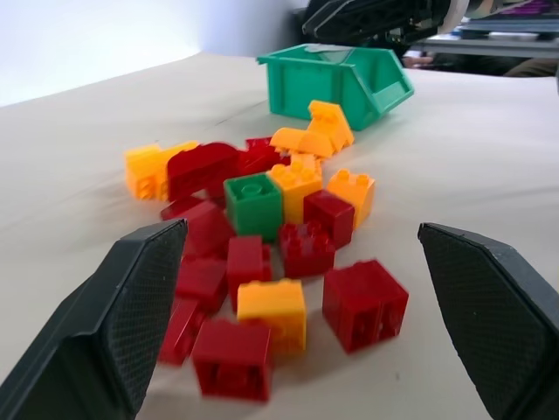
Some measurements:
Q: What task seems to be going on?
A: A gripper seems to be about to pick up toy blocks from a pile, perhaps to sort them or put them in the bin.
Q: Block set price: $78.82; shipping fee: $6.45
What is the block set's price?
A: The block set costs $78.82.
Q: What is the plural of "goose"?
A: The plural of "goose" is "geese".
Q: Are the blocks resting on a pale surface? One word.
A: Yes
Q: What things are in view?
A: There are red, yellow-orange and green toy blocks, a green bin, two dark gripper fingers and some dark equipment in the background.
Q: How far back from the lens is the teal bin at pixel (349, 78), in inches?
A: The z-distance from the camera to the teal bin at pixel (349, 78) is 15.6 inches.
